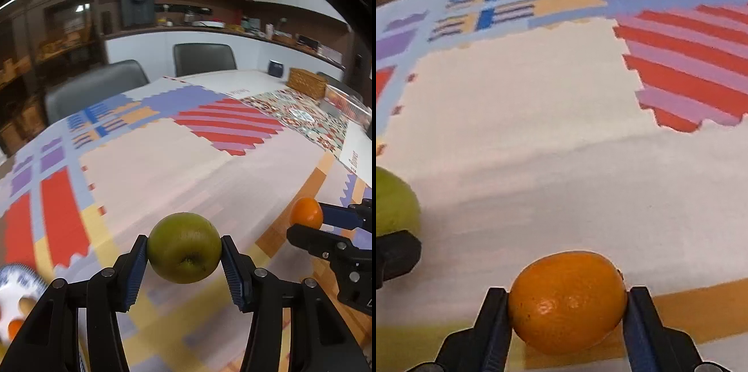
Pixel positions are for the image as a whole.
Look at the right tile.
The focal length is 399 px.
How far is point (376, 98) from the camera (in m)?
0.324
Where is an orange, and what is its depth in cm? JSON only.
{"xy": [568, 303], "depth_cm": 10.4}
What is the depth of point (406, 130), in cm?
27.9
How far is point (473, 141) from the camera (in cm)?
25.4
